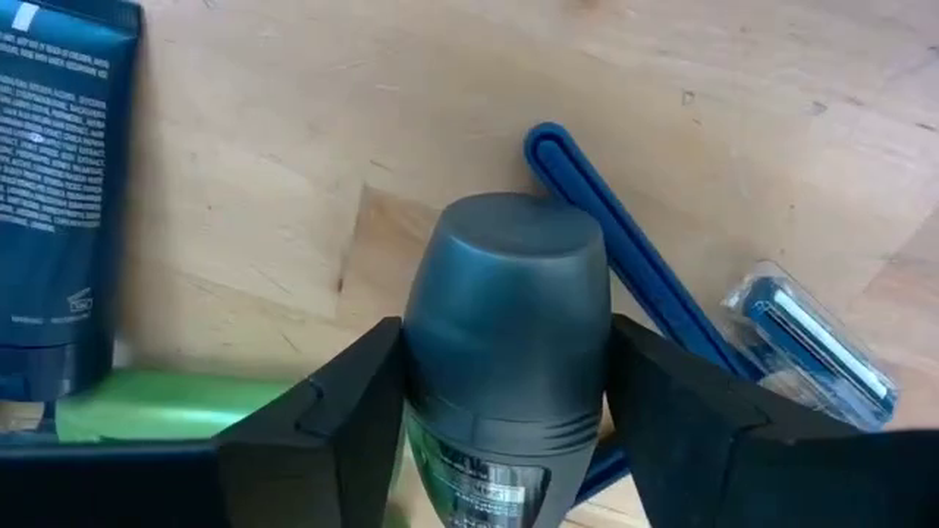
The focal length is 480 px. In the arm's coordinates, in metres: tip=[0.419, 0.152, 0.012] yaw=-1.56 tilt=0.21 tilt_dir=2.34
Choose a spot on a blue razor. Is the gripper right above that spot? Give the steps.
Blue razor: pixel (631, 279)
Where the gripper would land: (515, 345)
Error right in the image ≈ 0.025 m
Error up in the image ≈ 0.014 m
Image right, in the arm's axes = (cos(yaw), sin(yaw)) = (cos(-1.56), sin(-1.56)) = (0.011, -1.000)
Image up, in the arm's axes = (-sin(yaw), cos(yaw)) = (1.000, 0.011)
Move = error right × image right + error up × image up = 0.025 × (0.011, -1.000) + 0.014 × (1.000, 0.011) = (0.014, -0.025) m
New position = tip + move = (0.419, 0.152) + (0.014, -0.025) = (0.433, 0.127) m
Distance to move = √(0.014² + (-0.025)²) = 0.029 m
Lined up (within 0.02 m)? 0.029 ≥ 0.02, so no
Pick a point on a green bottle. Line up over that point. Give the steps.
Green bottle: pixel (178, 404)
Where the gripper would land: (515, 345)
Error right in the image ≈ -0.093 m
Error up in the image ≈ -0.030 m
Image right, in the arm's axes = (cos(yaw), sin(yaw)) = (cos(-1.56), sin(-1.56)) = (0.011, -1.000)
Image up, in the arm's axes = (-sin(yaw), cos(yaw)) = (1.000, 0.011)
Move = error right × image right + error up × image up = -0.093 × (0.011, -1.000) + (-0.030) × (1.000, 0.011) = (-0.031, 0.093) m
New position = tip + move = (0.419, 0.152) + (-0.031, 0.093) = (0.388, 0.245) m
Distance to move = √((-0.031)² + 0.093²) = 0.098 m
Lined up before moving (within 0.02 m)? 0.098 ≥ 0.02, so no
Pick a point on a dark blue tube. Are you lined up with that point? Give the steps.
Dark blue tube: pixel (59, 191)
Where the gripper would land: (515, 345)
Error right in the image ≈ -0.111 m
Error up in the image ≈ 0.029 m
Image right, in the arm's axes = (cos(yaw), sin(yaw)) = (cos(-1.56), sin(-1.56)) = (0.011, -1.000)
Image up, in the arm's axes = (-sin(yaw), cos(yaw)) = (1.000, 0.011)
Move = error right × image right + error up × image up = -0.111 × (0.011, -1.000) + 0.029 × (1.000, 0.011) = (0.028, 0.111) m
New position = tip + move = (0.419, 0.152) + (0.028, 0.111) = (0.447, 0.263) m
Distance to move = √(0.028² + 0.111²) = 0.114 m
Lined up (within 0.02 m)? 0.114 ≥ 0.02, so no
